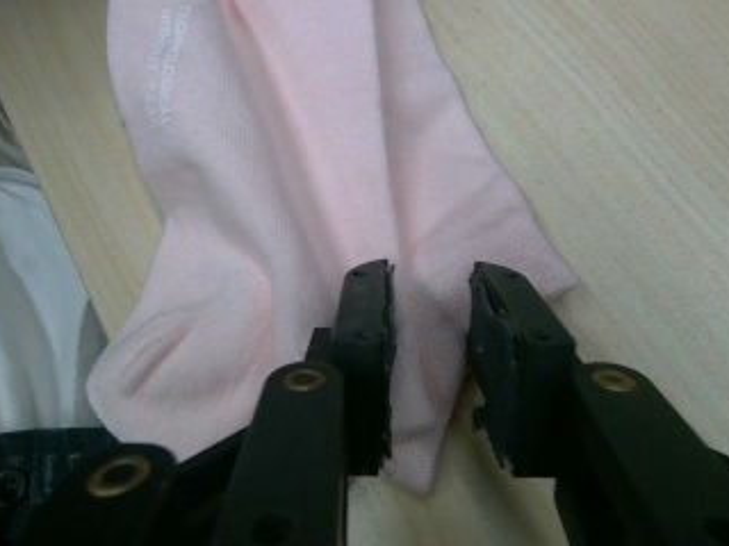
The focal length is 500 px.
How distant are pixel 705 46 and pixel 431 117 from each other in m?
0.070

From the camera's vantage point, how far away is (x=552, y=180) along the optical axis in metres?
0.118

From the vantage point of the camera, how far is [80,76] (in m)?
0.155

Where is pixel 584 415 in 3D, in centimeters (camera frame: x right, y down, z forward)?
(2.8, 1.8, 6.2)

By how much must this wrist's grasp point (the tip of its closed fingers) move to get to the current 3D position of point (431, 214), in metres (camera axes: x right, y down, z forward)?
(0.000, -0.019, -0.008)

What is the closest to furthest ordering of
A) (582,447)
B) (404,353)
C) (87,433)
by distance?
(582,447), (404,353), (87,433)

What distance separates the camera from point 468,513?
107mm

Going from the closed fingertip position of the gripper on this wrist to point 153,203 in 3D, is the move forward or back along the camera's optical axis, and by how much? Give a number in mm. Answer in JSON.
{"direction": "forward", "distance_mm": 28}

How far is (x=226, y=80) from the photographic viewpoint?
11.7 cm

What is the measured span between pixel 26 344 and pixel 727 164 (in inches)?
8.84

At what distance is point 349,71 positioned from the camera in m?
0.111

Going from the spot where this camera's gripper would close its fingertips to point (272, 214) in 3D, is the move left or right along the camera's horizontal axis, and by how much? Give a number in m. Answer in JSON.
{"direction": "left", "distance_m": 0.034}

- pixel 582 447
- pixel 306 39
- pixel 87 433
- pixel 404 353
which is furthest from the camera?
pixel 87 433

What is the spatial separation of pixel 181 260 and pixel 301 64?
0.054m

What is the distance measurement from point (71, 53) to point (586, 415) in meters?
0.176

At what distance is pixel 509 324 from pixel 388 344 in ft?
0.062

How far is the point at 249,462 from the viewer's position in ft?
0.182

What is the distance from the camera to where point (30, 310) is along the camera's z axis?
0.622ft

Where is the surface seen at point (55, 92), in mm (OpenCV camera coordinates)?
(-94, -56, 156)

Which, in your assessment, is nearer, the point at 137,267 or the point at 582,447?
the point at 582,447

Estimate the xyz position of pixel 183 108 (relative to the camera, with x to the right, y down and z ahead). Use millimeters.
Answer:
(-43, -40, 121)

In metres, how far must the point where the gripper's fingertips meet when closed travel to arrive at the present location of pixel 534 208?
0.035

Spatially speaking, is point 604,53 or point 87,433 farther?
point 87,433

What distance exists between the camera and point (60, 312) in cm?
19.0

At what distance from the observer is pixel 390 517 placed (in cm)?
11.1

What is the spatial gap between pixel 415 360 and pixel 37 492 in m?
0.135

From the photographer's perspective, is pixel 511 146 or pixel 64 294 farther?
pixel 64 294
